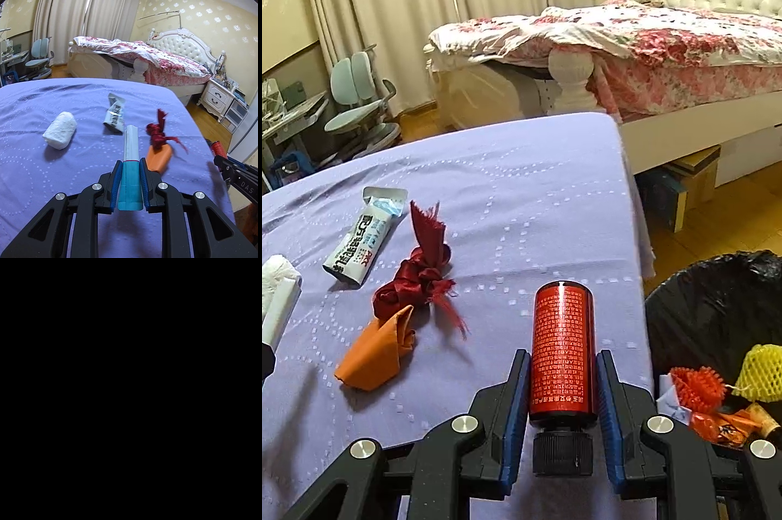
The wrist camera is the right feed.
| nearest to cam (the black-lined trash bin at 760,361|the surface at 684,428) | The surface at 684,428 |
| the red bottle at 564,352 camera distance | 11 centimetres |
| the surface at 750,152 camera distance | 108 centimetres |
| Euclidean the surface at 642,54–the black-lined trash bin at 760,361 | 65 centimetres |
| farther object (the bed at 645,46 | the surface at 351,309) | The bed at 645,46 |
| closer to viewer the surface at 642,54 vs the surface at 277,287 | The surface at 277,287 |
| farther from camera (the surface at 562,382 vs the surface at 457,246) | The surface at 457,246 |
